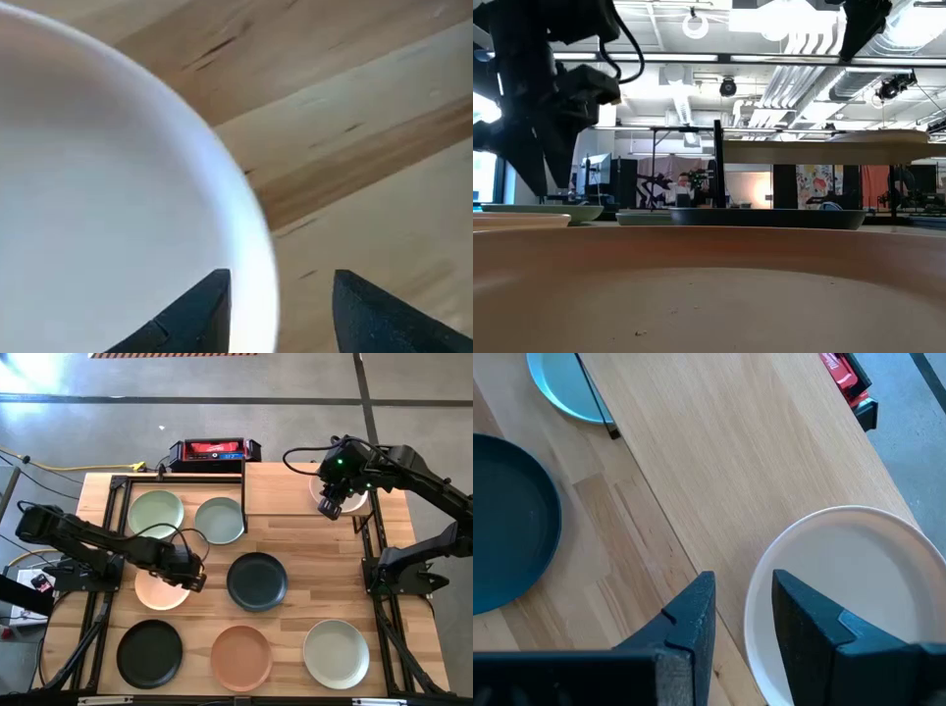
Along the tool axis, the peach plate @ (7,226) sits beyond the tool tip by 2.3 centimetres.
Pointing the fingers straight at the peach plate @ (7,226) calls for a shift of 8.7 centimetres to the left and 0.8 centimetres up.
